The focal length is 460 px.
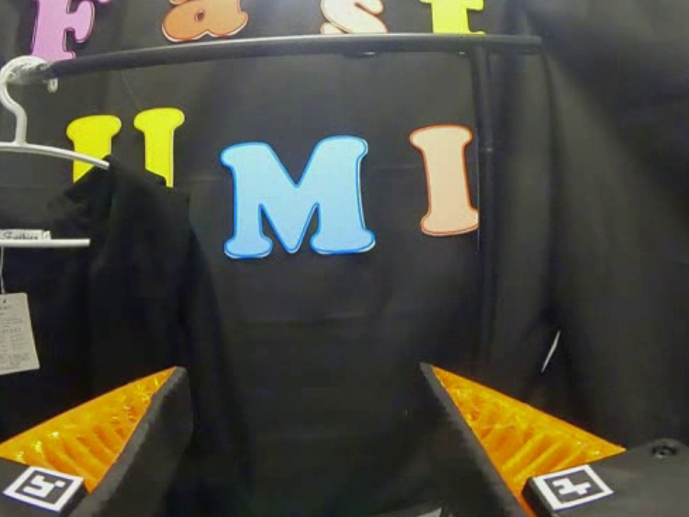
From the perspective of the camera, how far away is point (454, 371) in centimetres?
116.3

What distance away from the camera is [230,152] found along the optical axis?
1004 mm

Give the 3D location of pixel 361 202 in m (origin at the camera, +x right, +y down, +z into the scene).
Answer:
(0.041, -0.150, 1.060)

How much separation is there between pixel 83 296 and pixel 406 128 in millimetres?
887

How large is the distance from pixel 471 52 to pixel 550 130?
2.743ft

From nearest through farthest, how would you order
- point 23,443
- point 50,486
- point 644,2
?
point 50,486 → point 23,443 → point 644,2

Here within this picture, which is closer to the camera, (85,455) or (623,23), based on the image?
(85,455)

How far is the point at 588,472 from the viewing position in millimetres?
77

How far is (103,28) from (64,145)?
0.387 metres

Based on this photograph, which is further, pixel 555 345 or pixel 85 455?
pixel 555 345

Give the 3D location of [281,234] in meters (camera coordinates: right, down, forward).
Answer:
(-0.146, -0.061, 1.035)

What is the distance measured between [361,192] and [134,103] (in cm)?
61.7

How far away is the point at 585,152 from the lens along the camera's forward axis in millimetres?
916

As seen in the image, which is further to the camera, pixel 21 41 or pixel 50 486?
pixel 21 41

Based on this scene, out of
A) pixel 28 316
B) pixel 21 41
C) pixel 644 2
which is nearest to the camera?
pixel 28 316

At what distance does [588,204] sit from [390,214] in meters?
0.476

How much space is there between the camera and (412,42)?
31.9cm

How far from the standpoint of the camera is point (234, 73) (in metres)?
0.993

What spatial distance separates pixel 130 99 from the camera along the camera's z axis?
0.959 m

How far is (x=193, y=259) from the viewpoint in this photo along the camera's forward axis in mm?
447

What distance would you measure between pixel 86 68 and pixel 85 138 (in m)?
0.772

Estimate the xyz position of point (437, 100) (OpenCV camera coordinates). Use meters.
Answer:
(0.245, -0.446, 1.067)

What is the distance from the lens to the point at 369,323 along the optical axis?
1099mm
